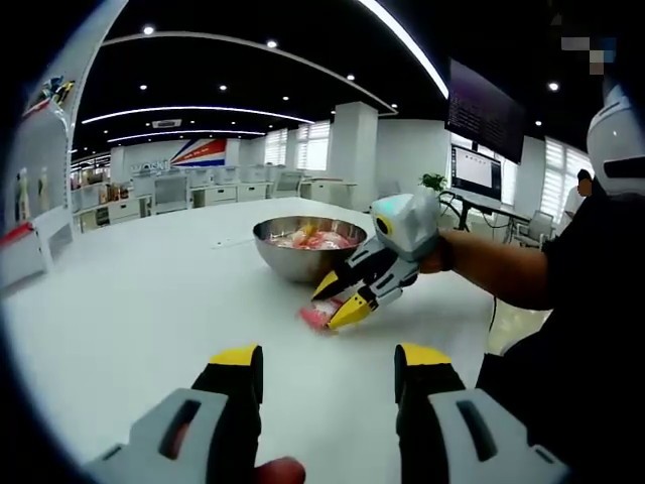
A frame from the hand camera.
The distance between the camera and the point at (398, 283) comes out to 24.0 cm.
Between the point at (297, 427) and the point at (394, 283), the one that comes first in depth is the point at (297, 427).
The point at (323, 171) lies at roughly 549.3 cm from the camera.
The range from the camera to the point at (150, 250) is 42.1 cm.
The depth of the point at (492, 303) is 32.4 cm.
The camera is separated from the point at (163, 266) by 35.8 cm.
